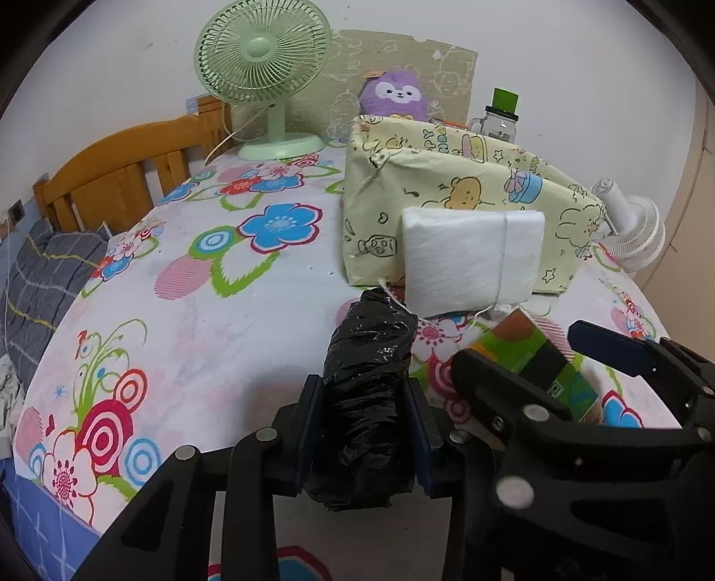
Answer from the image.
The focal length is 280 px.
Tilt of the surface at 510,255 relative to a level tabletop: 81 degrees
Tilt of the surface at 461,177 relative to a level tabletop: 86 degrees
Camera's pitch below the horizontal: 43 degrees
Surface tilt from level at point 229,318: 0 degrees
